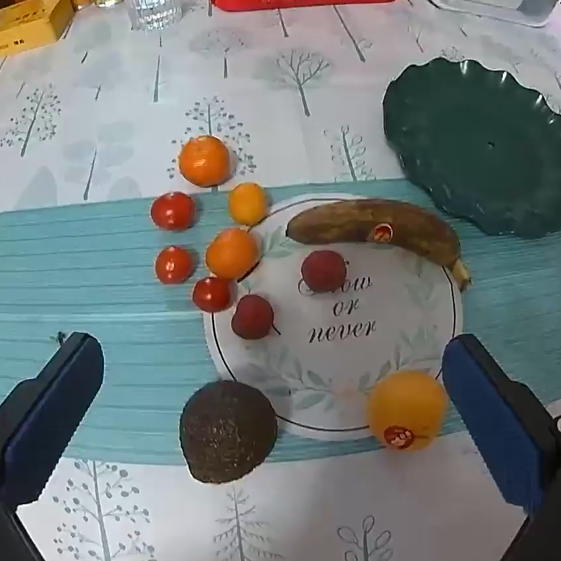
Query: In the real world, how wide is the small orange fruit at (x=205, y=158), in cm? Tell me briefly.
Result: The small orange fruit at (x=205, y=158): about 4.7 cm.
